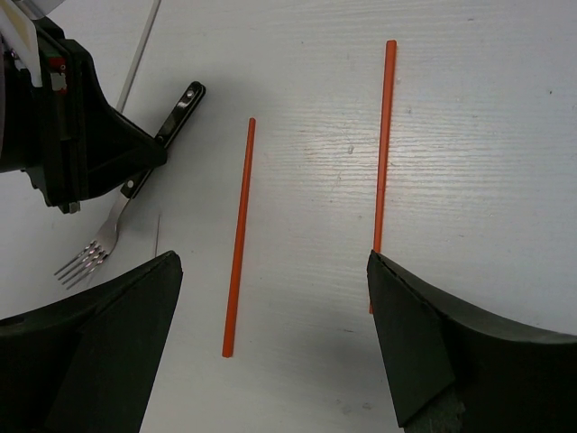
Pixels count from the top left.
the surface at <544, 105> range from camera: 0.21 m
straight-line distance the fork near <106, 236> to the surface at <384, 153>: 0.25 m
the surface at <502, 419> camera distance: 0.06 m
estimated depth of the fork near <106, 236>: 0.32 m
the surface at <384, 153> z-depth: 0.24 m
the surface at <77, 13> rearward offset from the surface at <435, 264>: 0.11 m
